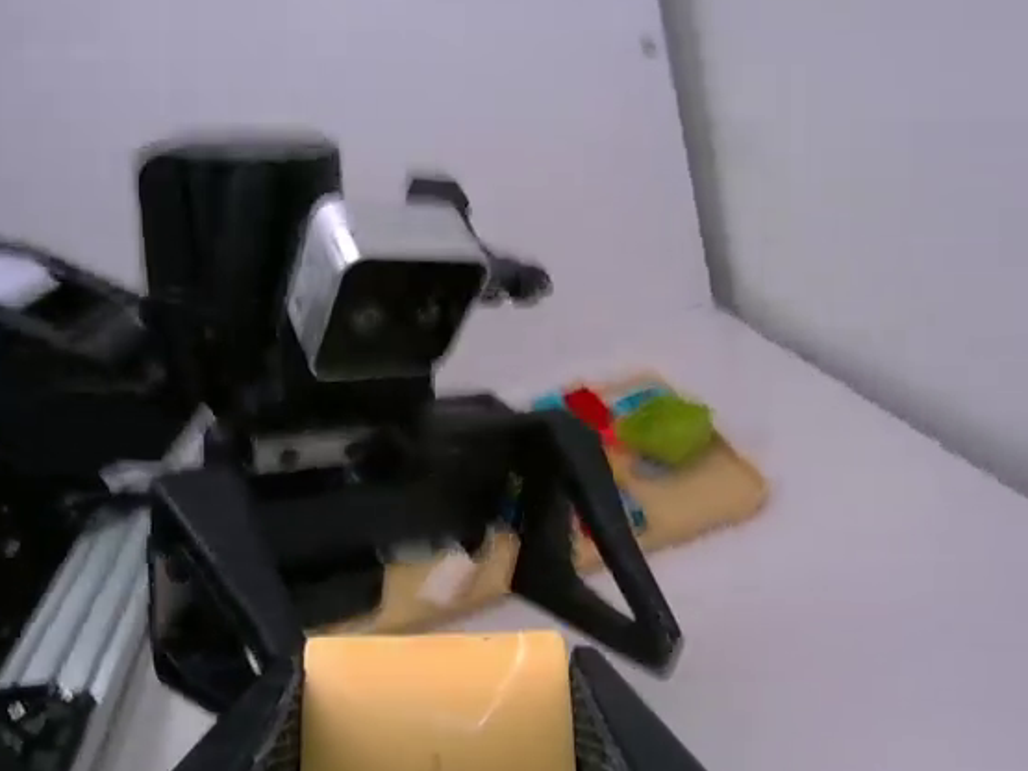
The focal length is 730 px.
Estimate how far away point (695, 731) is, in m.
0.413
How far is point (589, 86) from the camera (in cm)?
77.4
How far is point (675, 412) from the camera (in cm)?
64.3
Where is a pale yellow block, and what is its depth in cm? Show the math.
Pixel: (438, 734)
Edges: (302, 745), (573, 745)
Span in pixels = 573 - 302 = 271 px
Actual span ≈ 3.1 cm
Distance = focal length * actual span / span in pixels = 730 * 3.1 / 271 = 8.4 cm
